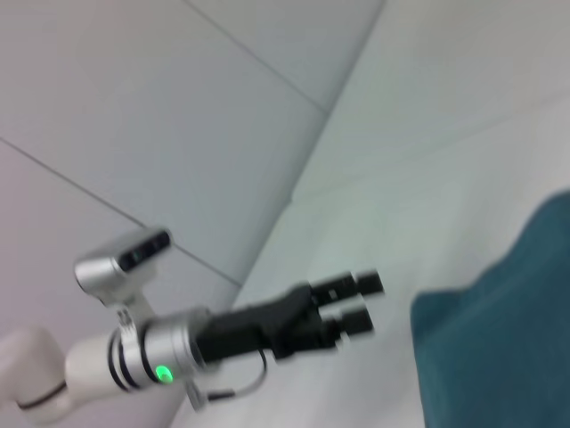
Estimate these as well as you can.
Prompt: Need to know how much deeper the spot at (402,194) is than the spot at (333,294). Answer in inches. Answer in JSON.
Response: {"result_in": 6.6}

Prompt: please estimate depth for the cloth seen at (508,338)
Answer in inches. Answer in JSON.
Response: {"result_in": 15.0}

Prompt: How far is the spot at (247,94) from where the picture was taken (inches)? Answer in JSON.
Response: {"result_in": 40.4}

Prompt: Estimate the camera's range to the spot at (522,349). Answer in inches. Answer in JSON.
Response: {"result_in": 14.4}

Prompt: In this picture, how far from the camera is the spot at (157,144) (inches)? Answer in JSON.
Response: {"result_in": 37.5}

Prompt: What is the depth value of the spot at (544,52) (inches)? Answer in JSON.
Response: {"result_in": 21.2}

